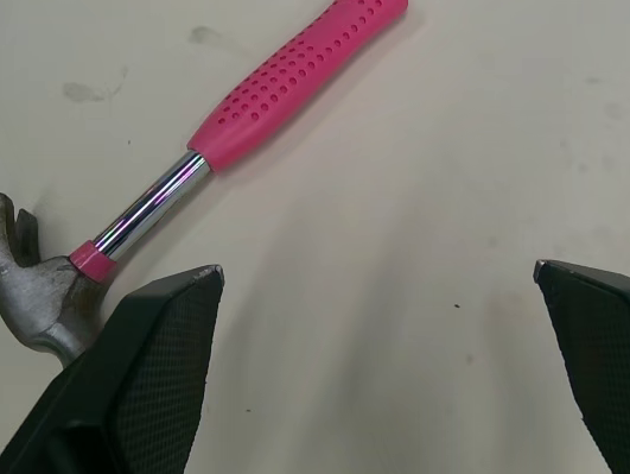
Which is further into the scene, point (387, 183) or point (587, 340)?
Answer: Point (387, 183).
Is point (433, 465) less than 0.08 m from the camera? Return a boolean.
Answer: False
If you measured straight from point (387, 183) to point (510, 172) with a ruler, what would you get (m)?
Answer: 0.042 m.
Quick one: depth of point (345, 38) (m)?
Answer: 0.171 m.
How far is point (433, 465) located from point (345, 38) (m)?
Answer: 0.144 m.
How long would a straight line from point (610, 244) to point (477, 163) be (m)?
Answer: 0.049 m.
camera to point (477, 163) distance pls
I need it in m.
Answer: 0.157 m.
